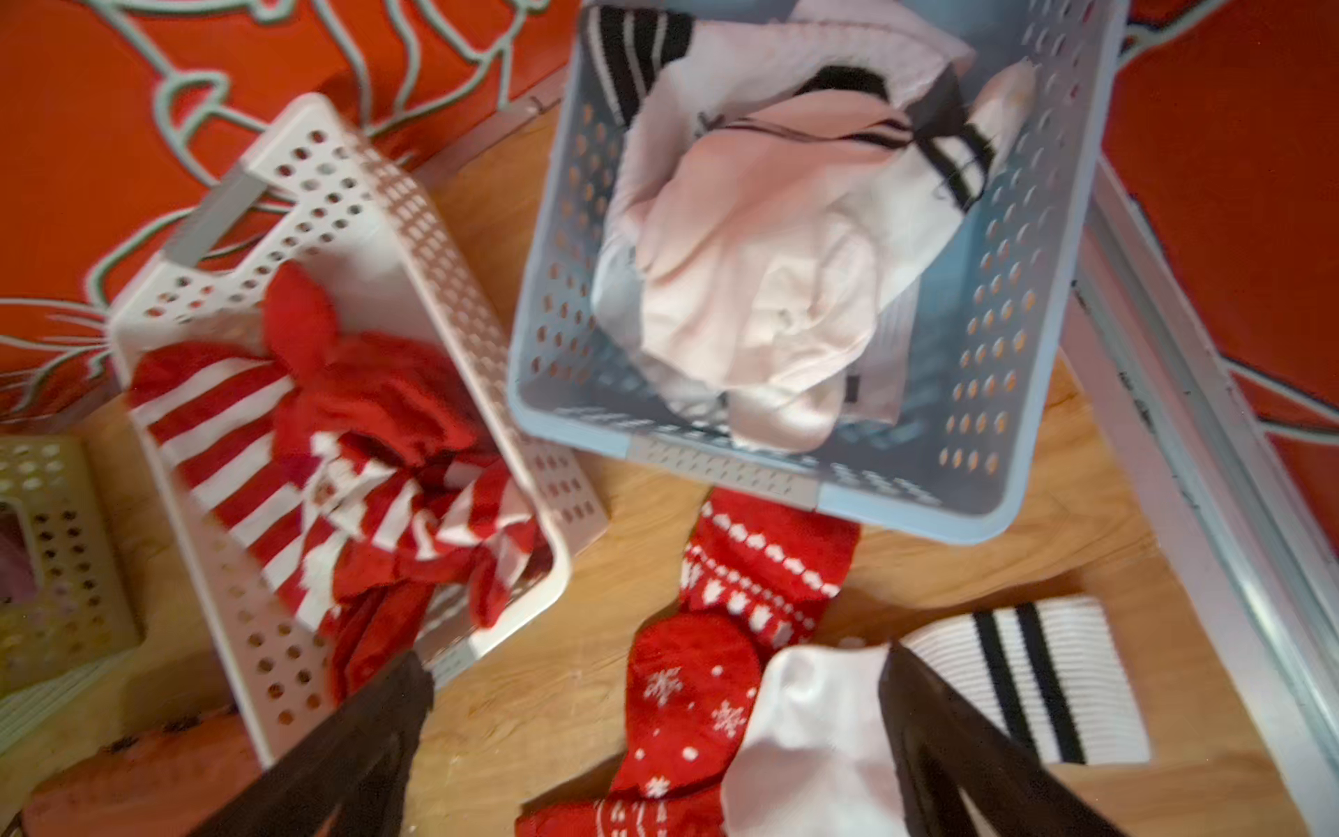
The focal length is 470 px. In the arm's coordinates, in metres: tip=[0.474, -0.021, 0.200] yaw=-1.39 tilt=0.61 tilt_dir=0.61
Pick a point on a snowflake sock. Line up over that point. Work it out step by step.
Snowflake sock: pixel (764, 553)
Where the gripper would land: (744, 535)
Gap right in the image ≈ 0.011 m
Gap up in the image ≈ -0.009 m
Image right, in the arm's axes = (cos(yaw), sin(yaw)) = (cos(-1.39), sin(-1.39)) = (0.180, -0.984)
Image up, in the arm's axes = (-sin(yaw), cos(yaw)) = (0.984, 0.180)
Move = gap right · image right + gap up · image up = 0.011 · (0.180, -0.984) + (-0.009) · (0.984, 0.180) = (-0.007, -0.012) m
New position = tip + move = (0.474, -0.021) + (-0.007, -0.012) = (0.467, -0.033) m
Length of the move = √((-0.007)² + (-0.012)²) = 0.014 m
Lined up before moving (within 0.02 m)? 0.014 < 0.02, so yes
